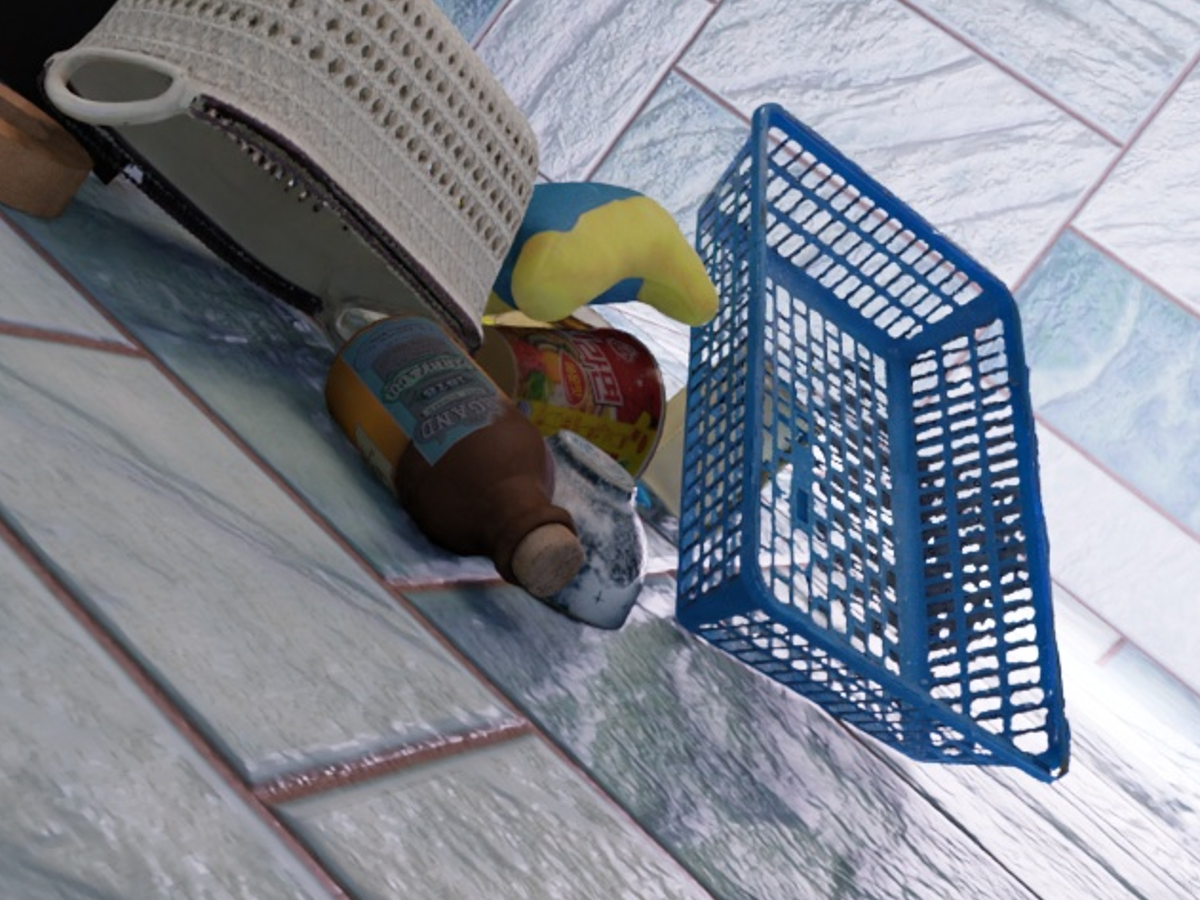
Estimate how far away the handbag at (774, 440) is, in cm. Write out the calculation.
Opposite edges: (780, 358), (675, 545)
True span ~ 14.2 cm
Span in pixels = sqrt((780 - 675)**2 + (545 - 358)**2) = 214 px
Focal length ~ 1750 px
Depth = focal length * true span / span in pixels = 1750 * 14.2 / 214 = 116.1 cm
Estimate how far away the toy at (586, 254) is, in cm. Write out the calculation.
Opposite edges: (486, 297), (718, 301)
True span ~ 13.5 cm
Span in pixels = sqrt((718 - 486)**2 + (301 - 297)**2) = 232 px
Depth = focal length * true span / span in pixels = 1750 * 13.5 / 232 = 101.8 cm
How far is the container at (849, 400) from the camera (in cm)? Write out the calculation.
Opposite edges: (764, 106), (1058, 776)
True span ~ 43.4 cm
Span in pixels = sqrt((1058 - 764)**2 + (776 - 106)**2) = 732 px
Depth = focal length * true span / span in pixels = 1750 * 43.4 / 732 = 103.8 cm
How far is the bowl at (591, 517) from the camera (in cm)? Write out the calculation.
Opposite edges: (594, 445), (590, 626)
True span ~ 8.8 cm
Span in pixels = sqrt((594 - 590)**2 + (626 - 445)**2) = 181 px
Depth = focal length * true span / span in pixels = 1750 * 8.8 / 181 = 85.1 cm
